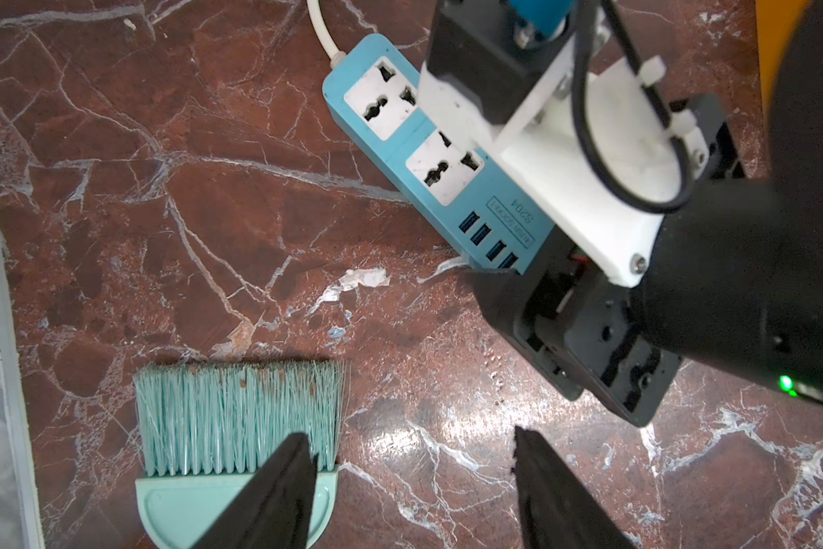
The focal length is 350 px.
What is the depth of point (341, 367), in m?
0.224
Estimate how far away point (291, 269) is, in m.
0.224
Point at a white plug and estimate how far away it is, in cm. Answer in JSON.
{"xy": [379, 96], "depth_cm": 19.9}
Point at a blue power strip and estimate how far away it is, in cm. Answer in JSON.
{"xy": [493, 224], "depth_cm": 19.9}
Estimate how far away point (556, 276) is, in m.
0.127
